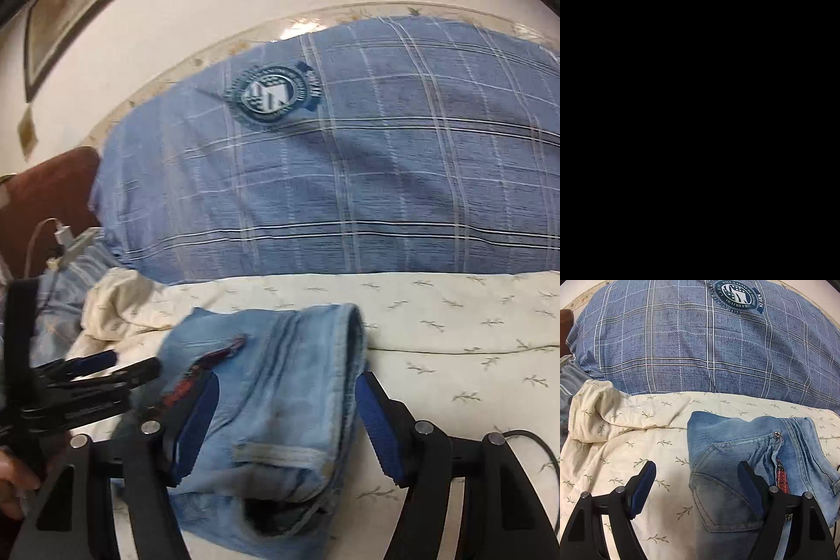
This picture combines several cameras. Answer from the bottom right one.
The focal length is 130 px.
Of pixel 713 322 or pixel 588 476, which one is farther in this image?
pixel 713 322

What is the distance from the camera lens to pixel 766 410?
11.50 inches

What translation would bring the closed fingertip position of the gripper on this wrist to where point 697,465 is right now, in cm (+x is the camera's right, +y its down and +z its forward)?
(0.2, 0.8, 1.4)

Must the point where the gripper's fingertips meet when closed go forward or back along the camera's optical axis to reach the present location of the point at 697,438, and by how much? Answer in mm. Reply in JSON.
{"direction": "forward", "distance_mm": 43}

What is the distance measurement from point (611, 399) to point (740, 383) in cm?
30.2

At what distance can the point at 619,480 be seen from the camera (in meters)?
0.15

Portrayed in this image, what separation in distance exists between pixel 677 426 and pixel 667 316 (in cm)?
26.8

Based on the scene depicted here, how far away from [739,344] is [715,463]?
0.28 metres

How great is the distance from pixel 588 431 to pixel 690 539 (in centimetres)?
22.7

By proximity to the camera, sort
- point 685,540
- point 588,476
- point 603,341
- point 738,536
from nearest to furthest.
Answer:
point 738,536 → point 685,540 → point 588,476 → point 603,341

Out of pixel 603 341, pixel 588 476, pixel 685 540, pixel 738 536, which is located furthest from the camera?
pixel 603 341

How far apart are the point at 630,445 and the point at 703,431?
0.437 ft

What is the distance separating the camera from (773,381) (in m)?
0.31

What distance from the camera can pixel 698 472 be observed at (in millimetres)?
137

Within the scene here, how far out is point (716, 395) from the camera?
0.32m

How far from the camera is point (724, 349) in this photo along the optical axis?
279 mm

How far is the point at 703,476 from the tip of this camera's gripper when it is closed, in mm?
20

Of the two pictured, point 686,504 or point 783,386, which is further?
point 783,386

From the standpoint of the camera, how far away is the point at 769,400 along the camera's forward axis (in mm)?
327

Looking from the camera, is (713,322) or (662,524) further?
(713,322)

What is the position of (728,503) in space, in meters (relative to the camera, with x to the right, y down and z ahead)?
(0.028, 0.078, 0.106)

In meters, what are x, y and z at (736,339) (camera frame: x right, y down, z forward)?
(0.089, -0.197, 0.269)

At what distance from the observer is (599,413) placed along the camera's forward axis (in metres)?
0.20

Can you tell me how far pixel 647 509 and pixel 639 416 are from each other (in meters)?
0.17

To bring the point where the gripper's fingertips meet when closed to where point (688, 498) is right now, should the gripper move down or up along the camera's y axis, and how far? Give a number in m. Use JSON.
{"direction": "down", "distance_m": 0.058}

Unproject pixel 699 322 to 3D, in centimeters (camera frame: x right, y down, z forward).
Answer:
(0.0, -23.3, 25.3)

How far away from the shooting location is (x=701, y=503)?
111 mm
